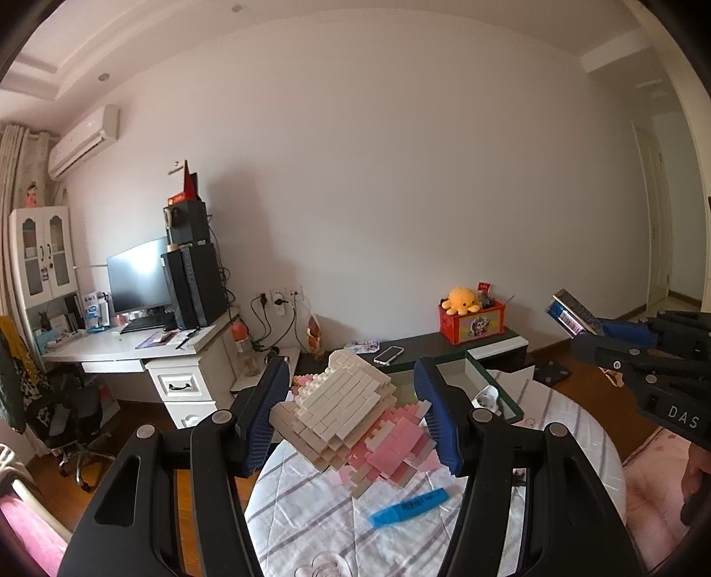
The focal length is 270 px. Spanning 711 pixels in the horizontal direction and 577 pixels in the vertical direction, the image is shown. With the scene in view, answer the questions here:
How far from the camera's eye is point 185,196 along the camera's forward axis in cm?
103.8

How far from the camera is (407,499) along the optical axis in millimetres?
270

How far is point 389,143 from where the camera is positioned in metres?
1.273

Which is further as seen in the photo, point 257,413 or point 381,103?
point 381,103

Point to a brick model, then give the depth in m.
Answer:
[351,422], 0.079 m

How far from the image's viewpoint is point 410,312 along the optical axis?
145.5 centimetres

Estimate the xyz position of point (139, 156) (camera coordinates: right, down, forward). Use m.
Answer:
(-1.324, -0.862, 1.195)

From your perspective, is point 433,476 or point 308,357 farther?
point 308,357

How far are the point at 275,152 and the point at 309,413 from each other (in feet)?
4.747

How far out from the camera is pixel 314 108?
1.216 m

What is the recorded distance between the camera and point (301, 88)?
1185 millimetres

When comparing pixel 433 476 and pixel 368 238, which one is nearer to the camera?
pixel 433 476

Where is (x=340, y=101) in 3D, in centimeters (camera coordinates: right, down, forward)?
(-4.3, -101.9, 121.3)

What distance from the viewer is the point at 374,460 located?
0.074 meters

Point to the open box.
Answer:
(485, 382)

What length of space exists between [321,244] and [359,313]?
409 mm

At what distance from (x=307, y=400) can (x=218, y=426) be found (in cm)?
3.1

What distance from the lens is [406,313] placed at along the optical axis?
1.455 meters

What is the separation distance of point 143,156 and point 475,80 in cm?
213.0
